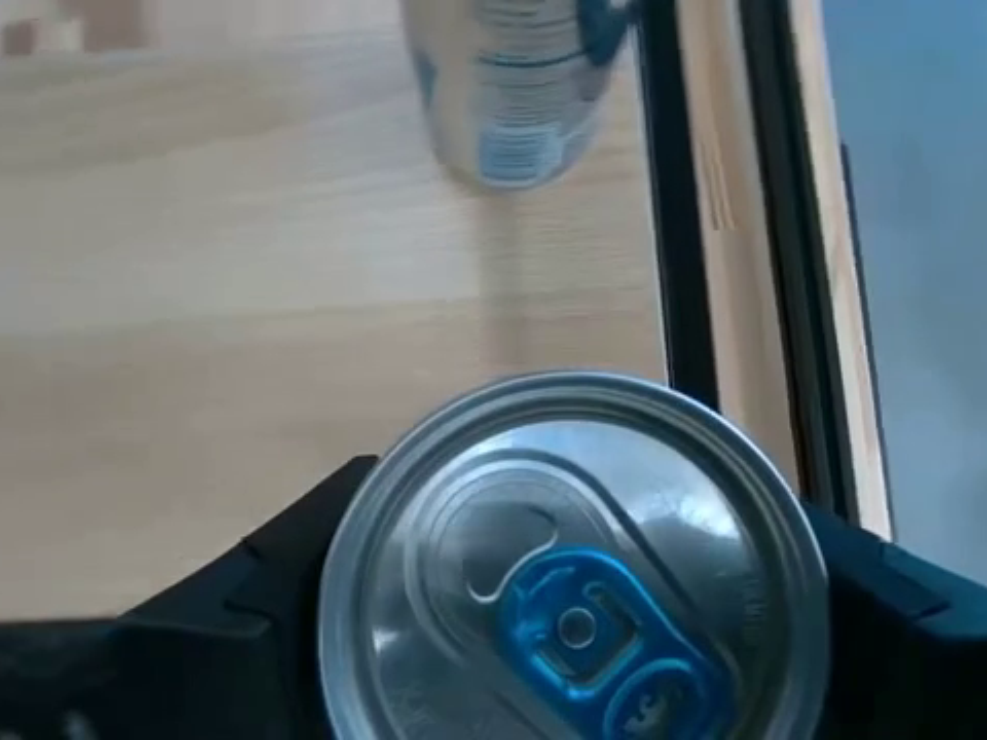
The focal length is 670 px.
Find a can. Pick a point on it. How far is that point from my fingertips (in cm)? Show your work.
Where the fingertips would meet: at (556, 482), depth ≈ 10.9 cm
Can: at (572, 588), depth ≈ 7.0 cm
Forward = object depth − fingertip depth = 7.0 − 10.9 = -3.9 cm
Right of the fingertips ≈ -0.2 cm
Down from the fingertips ≈ 0.5 cm
Straight-line distance = √(forward² + right² + down²) = √((-3.9)² + (-0.2)² + 0.5²) = 3.9 cm
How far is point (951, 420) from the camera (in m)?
1.19
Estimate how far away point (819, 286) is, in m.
0.34
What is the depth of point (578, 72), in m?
0.14
